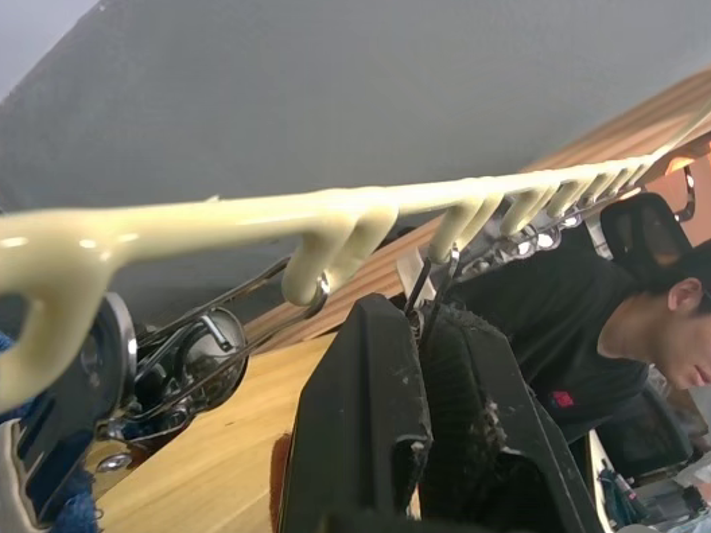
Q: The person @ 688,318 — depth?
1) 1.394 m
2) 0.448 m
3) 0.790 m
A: 3
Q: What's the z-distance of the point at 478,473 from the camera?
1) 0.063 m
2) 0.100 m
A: 1
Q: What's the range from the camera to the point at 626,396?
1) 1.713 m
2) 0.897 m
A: 2
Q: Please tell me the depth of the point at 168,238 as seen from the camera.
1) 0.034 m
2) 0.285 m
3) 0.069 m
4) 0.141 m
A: 3
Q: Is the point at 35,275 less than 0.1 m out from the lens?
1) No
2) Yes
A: 2
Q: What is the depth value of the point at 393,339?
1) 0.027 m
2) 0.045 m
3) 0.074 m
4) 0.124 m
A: 3
